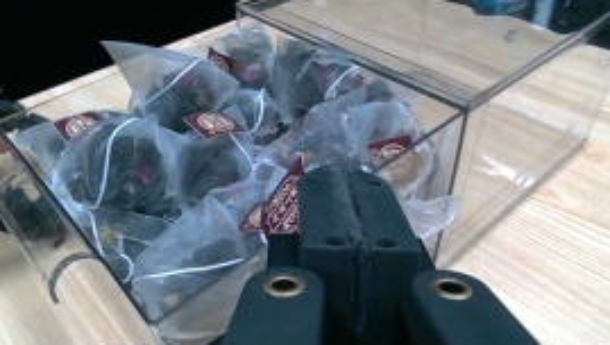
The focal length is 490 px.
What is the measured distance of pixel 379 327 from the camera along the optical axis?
0.083 metres

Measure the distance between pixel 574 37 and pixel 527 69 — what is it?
47mm

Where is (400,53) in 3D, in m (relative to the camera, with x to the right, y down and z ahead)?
(0.080, -0.099, 0.418)

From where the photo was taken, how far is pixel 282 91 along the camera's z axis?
242 mm

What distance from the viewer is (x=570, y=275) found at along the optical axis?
0.875ft

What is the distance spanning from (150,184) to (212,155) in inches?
1.36

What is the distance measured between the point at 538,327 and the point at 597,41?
6.16 inches

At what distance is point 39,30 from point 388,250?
3.769 ft

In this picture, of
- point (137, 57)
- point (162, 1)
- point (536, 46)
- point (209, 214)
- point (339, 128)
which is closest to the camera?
point (209, 214)

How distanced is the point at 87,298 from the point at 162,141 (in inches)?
4.55

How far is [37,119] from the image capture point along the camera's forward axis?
0.781 feet

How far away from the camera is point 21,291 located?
26.6cm

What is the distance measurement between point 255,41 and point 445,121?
0.107m

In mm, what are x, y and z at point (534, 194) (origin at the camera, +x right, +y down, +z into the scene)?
(148, 14, 319)

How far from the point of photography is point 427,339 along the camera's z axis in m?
0.067

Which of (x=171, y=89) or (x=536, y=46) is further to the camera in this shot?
(x=536, y=46)

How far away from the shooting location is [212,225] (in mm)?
174

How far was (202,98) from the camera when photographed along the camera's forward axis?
0.230 m

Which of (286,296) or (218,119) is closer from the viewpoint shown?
(286,296)

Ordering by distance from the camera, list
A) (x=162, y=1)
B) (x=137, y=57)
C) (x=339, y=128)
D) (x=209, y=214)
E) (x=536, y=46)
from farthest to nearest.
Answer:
1. (x=162, y=1)
2. (x=536, y=46)
3. (x=137, y=57)
4. (x=339, y=128)
5. (x=209, y=214)

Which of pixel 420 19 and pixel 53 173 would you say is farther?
pixel 420 19

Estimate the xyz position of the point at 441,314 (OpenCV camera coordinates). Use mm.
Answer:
(19, 20, 68)

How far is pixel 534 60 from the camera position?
223 millimetres
